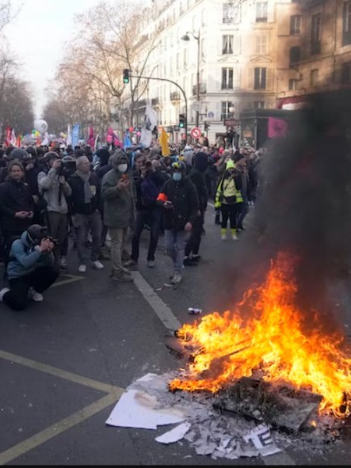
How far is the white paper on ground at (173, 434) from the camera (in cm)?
399.4
